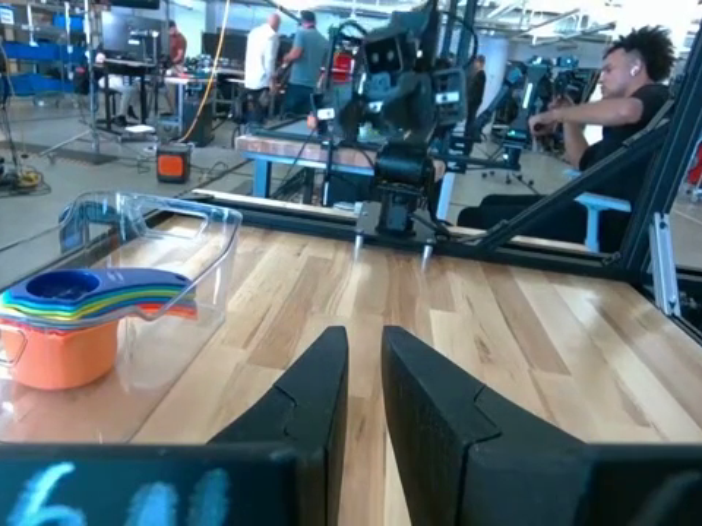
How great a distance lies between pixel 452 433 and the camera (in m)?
0.064

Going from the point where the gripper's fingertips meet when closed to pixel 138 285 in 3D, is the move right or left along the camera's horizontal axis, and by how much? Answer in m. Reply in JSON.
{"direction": "left", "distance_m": 0.171}

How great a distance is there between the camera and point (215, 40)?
13.386 ft

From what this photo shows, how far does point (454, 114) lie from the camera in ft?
1.746

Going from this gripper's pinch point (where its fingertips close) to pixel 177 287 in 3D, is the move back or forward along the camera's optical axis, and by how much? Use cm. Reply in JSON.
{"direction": "forward", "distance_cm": 27.6}

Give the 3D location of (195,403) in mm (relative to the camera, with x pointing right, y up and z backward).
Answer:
(-119, -108, -354)

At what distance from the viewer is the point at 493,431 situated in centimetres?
6.2

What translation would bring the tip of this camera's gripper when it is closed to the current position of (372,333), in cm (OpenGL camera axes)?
(1.7, -5.3, -38.0)

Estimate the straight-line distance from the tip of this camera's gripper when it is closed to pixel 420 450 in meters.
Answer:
0.035

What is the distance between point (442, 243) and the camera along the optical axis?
0.749 meters

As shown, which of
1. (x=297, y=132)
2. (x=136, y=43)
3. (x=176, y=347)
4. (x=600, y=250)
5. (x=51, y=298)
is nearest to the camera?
(x=51, y=298)

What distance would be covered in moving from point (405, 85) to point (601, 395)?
0.361m

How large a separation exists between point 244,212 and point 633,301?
595 millimetres

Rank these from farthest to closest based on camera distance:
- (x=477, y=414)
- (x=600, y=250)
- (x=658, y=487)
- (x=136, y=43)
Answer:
(x=136, y=43) → (x=600, y=250) → (x=477, y=414) → (x=658, y=487)

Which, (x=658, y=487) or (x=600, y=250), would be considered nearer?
(x=658, y=487)

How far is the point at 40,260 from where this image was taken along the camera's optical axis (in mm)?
555

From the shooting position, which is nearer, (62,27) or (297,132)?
(297,132)

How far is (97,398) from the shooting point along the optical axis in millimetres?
343

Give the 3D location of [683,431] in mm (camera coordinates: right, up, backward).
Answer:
(276, -141, -405)

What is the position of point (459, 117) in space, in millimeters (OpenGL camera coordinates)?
(119, 161, -531)

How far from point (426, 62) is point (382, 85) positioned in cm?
6.4

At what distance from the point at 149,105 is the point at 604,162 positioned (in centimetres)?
439.5

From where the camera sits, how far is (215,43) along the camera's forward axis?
4.087 m

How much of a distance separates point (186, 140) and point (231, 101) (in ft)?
1.821

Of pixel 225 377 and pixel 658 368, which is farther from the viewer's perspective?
pixel 658 368

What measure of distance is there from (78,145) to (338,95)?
4542 mm

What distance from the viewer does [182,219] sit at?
2.475 ft
